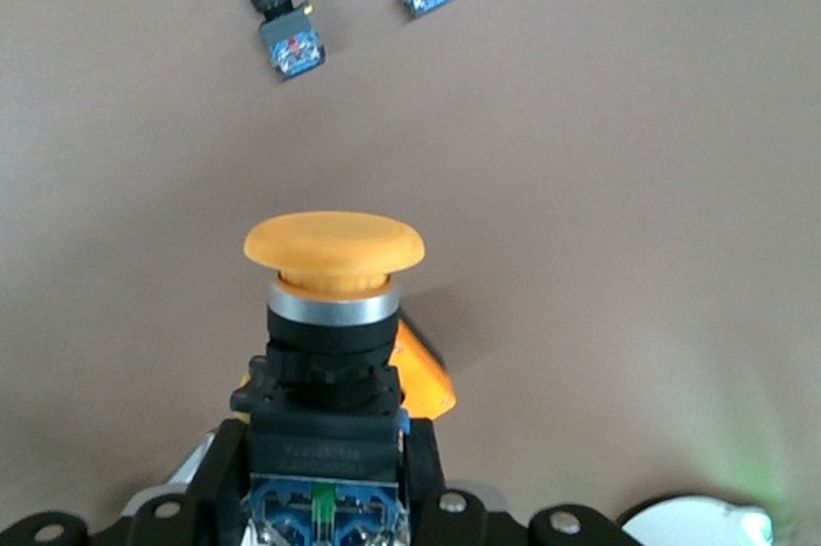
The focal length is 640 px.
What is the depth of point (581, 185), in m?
0.510
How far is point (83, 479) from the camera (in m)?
0.598
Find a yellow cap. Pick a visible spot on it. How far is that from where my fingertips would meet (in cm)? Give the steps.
Where the fingertips would meet: pixel (325, 451), depth ≈ 16.4 cm
Yellow cap: pixel (343, 254), depth ≈ 13.6 cm
Ahead = object depth − fingertip depth = 13.6 − 16.4 = -2.8 cm
Right of the fingertips ≈ 0.6 cm
Down from the fingertips ≈ -5.2 cm
Distance = √(ahead² + right² + down²) = √((-2.8)² + 0.6² + (-5.2)²) = 5.9 cm
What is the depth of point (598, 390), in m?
0.588
